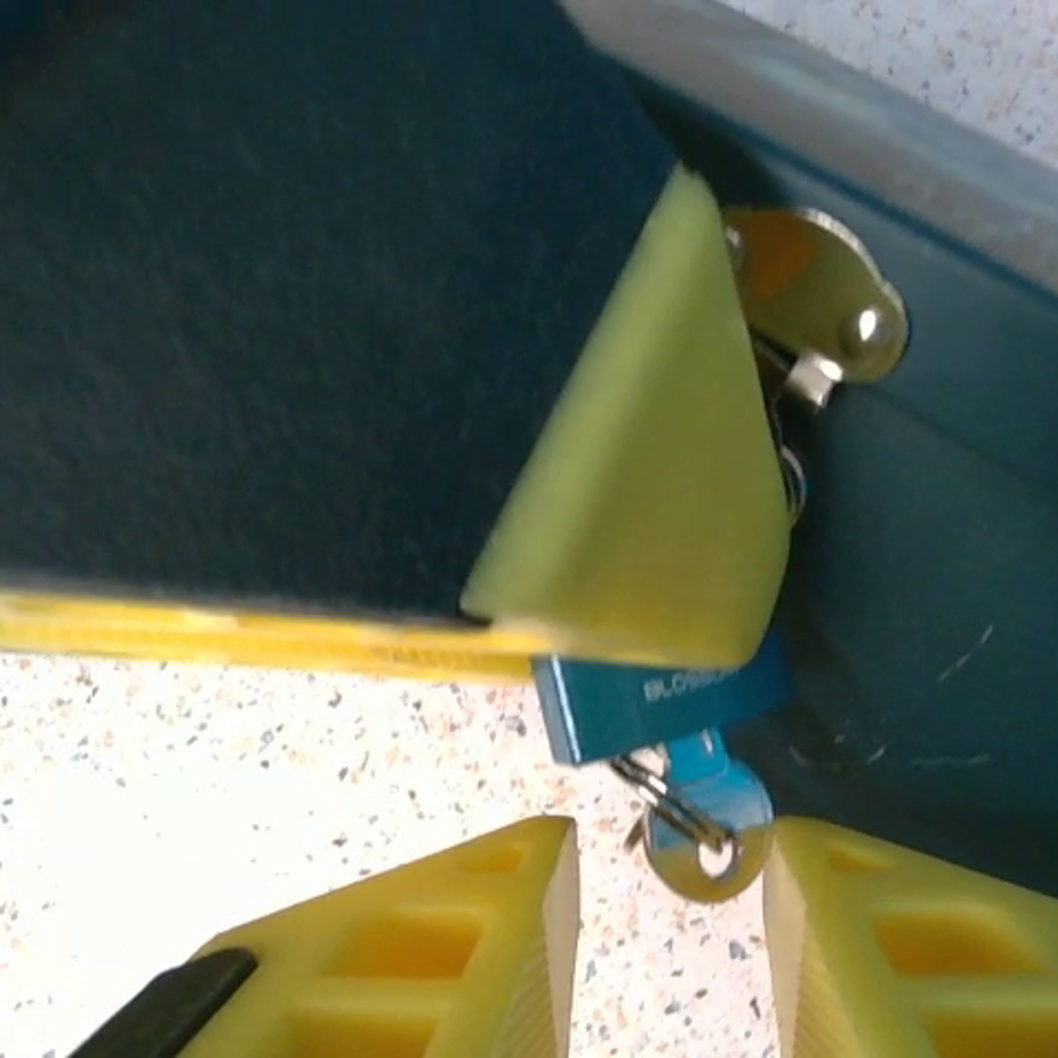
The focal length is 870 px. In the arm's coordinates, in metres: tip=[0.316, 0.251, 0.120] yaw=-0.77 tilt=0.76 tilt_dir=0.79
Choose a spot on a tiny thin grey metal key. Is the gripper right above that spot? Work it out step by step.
Tiny thin grey metal key: at (706, 836)
Spot straight below the gripper: (670, 858)
Gap right in the image ≈ 0.003 m
Gap up in the image ≈ 0.003 m
Image right, in the arm's axes = (cos(yaw), sin(yaw)) = (cos(-0.77), sin(-0.77)) = (0.718, -0.696)
Image up, in the arm's axes = (-sin(yaw), cos(yaw)) = (0.696, 0.718)
Move = gap right * image right + gap up * image up = 0.003 * (0.718, -0.696) + 0.003 * (0.696, 0.718) = (0.004, 0.000) m
Target = tip + move = (0.316, 0.251) + (0.004, 0.000) = (0.320, 0.251) m
Length of the move = sqrt(0.004^2 + 0.000^2) = 0.004 m
Lined up (within 0.02 m)? 0.004 < 0.02, so yes
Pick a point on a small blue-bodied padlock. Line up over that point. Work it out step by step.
Small blue-bodied padlock: at (635, 702)
Spot straight below the gripper: (670, 858)
Gap right in the image ≈ -0.003 m
Gap up in the image ≈ 0.015 m
Image right, in the arm's axes = (cos(yaw), sin(yaw)) = (cos(-0.77), sin(-0.77)) = (0.718, -0.696)
Image up, in the arm's axes = (-sin(yaw), cos(yaw)) = (0.696, 0.718)
Move = gap right * image right + gap up * image up = -0.003 * (0.718, -0.696) + 0.015 * (0.696, 0.718) = (0.008, 0.013) m
Target = tip + move = (0.316, 0.251) + (0.008, 0.013) = (0.324, 0.264) m
Length of the move = sqrt(0.008^2 + 0.013^2) = 0.015 m
Lined up before the move (within 0.02 m)? 0.015 < 0.02, so yes
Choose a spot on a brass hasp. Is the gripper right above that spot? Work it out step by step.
Brass hasp: at (832, 309)
Spot straight below the gripper: (670, 858)
Gap right in the image ≈ 0.016 m
Gap up in the image ≈ 0.049 m
Image right, in the arm's axes = (cos(yaw), sin(yaw)) = (cos(-0.77), sin(-0.77)) = (0.718, -0.696)
Image up, in the arm's axes = (-sin(yaw), cos(yaw)) = (0.696, 0.718)
Move = gap right * image right + gap up * image up = 0.016 * (0.718, -0.696) + 0.049 * (0.696, 0.718) = (0.046, 0.024) m
Target = tip + move = (0.316, 0.251) + (0.046, 0.024) = (0.362, 0.275) m
Length of the move = sqrt(0.046^2 + 0.024^2) = 0.052 m
Lined up (within 0.02 m)? 0.052 >= 0.02, so no
